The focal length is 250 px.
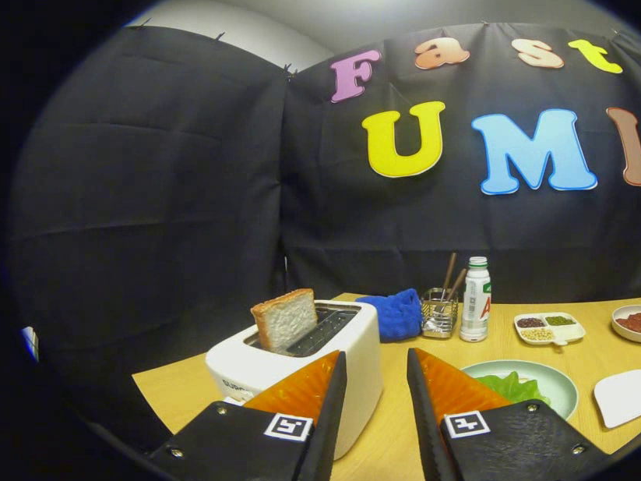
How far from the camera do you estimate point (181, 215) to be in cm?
81.7

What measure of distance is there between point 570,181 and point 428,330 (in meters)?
0.61

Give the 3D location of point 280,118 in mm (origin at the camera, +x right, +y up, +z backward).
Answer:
(-232, 691, -1131)

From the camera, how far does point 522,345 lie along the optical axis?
0.34 meters

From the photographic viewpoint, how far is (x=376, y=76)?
839 millimetres

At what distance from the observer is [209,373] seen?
1.332 feet

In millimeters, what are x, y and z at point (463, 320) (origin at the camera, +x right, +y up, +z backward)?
(285, -188, -437)

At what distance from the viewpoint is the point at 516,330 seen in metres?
0.41

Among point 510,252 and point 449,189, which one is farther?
point 449,189

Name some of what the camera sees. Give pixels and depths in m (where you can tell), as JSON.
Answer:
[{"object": "white bottle", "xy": [476, 298], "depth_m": 0.416}, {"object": "blue cloth", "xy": [396, 313], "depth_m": 0.501}, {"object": "pale green plate", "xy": [562, 386], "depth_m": 0.164}, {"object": "small white tray", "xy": [629, 397]}, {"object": "white toaster", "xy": [263, 366], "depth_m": 0.177}]

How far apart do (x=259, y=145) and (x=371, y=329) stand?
1050 millimetres

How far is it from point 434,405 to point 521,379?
335 millimetres

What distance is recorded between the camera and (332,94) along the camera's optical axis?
0.98m

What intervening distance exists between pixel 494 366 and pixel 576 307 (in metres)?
0.45

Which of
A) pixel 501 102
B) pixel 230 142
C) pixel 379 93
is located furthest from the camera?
pixel 230 142

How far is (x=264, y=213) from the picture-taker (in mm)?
1099

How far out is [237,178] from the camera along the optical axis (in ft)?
3.26

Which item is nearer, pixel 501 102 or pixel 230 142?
pixel 501 102
